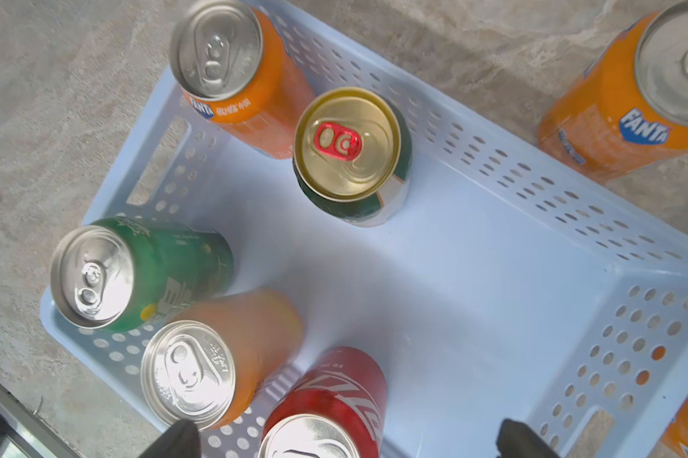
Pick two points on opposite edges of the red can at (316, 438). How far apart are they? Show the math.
Actual size ~ 6.0 cm
Edges: (264, 432), (380, 446)
Apparent size = sqrt((380 - 264)**2 + (446 - 432)**2) = 117 px
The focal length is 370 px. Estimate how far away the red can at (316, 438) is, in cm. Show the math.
Distance from the camera = focal length * actual size / apparent size = 370 * 6.0 / 117 = 19.0 cm
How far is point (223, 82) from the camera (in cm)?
20.4
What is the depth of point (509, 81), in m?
0.288
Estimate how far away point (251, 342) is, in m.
0.207
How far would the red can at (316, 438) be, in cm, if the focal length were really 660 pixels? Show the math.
Distance from the camera = focal length * actual size / apparent size = 660 * 6.0 / 117 = 33.8 cm
